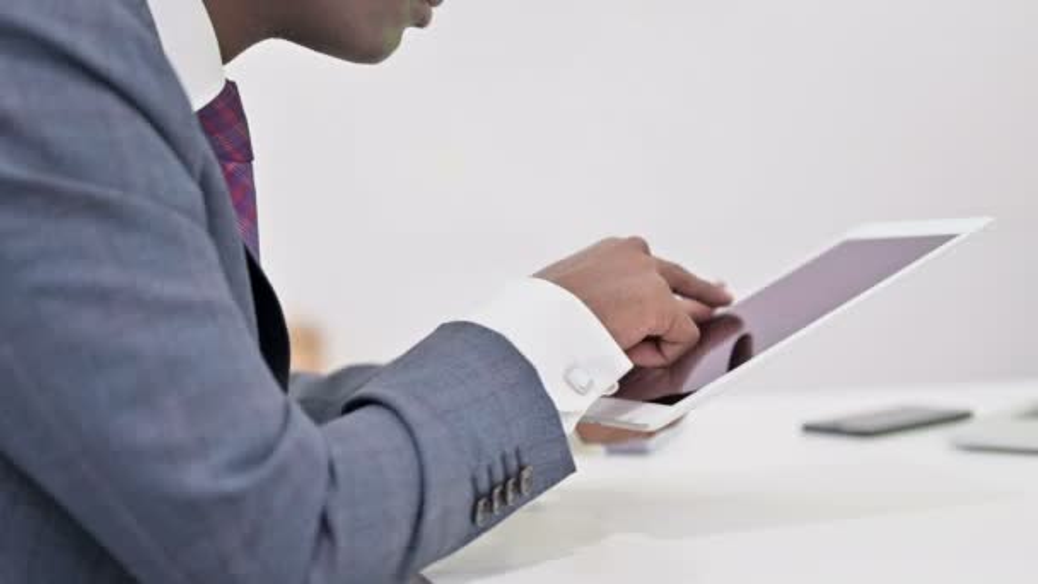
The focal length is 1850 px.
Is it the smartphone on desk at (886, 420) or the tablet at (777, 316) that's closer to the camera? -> The tablet.
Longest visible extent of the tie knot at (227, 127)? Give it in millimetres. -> 46 mm.
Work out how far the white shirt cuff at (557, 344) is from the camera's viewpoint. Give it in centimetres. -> 100.2 cm.
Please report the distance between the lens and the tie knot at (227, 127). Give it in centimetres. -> 110.4 cm.
